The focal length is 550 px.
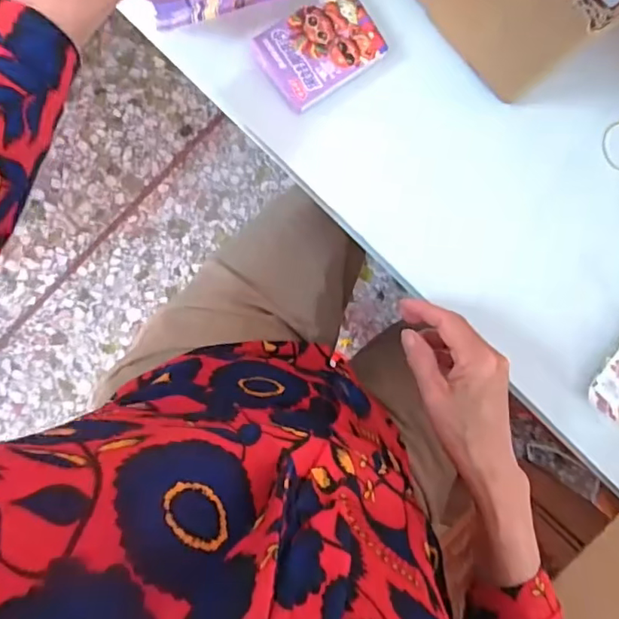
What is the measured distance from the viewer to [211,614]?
8.72 inches

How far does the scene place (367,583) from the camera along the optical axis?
0.298 meters

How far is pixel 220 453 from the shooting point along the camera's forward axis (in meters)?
0.287

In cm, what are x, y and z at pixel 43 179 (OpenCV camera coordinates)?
(-50.8, -25.1, 106.3)

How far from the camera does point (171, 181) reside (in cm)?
108.5

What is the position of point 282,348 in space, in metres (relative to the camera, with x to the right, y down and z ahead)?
(-0.026, 0.037, 0.545)

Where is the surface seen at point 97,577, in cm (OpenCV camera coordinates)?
(-7.8, 9.8, 21.3)

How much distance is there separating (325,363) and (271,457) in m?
0.245

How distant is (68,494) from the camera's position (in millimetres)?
217

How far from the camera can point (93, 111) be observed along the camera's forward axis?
3.454 ft

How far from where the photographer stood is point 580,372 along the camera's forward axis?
18.71 inches

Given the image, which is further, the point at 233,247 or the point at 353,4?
the point at 233,247

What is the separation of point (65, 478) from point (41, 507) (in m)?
0.018

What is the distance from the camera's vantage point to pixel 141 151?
3.510 ft

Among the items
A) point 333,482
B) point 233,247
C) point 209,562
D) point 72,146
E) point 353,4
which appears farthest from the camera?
point 72,146

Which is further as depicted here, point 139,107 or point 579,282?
point 139,107

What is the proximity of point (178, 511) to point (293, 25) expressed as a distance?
362 millimetres

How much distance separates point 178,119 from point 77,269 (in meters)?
0.353

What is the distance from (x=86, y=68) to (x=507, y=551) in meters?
1.096

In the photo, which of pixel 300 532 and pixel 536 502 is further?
pixel 536 502

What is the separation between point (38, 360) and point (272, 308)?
2.345 feet

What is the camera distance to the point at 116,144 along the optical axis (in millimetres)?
1062

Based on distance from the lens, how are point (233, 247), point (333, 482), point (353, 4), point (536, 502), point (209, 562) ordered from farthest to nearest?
point (536, 502), point (233, 247), point (353, 4), point (333, 482), point (209, 562)
